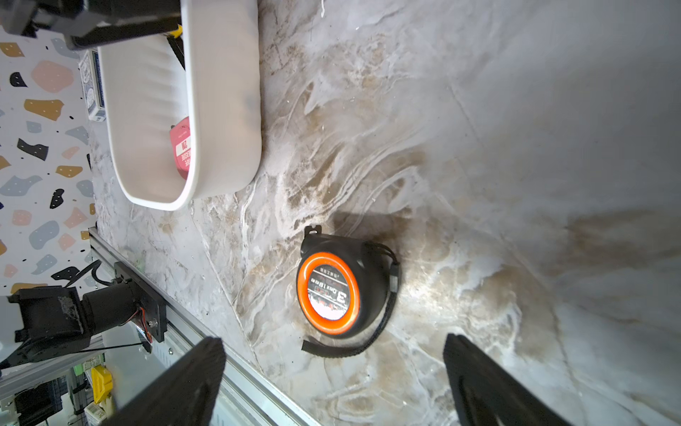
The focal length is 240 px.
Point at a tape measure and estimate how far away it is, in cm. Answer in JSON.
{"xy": [346, 281], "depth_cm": 13.2}
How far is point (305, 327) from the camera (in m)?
0.205
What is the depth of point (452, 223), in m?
0.132
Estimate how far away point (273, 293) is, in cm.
22.3
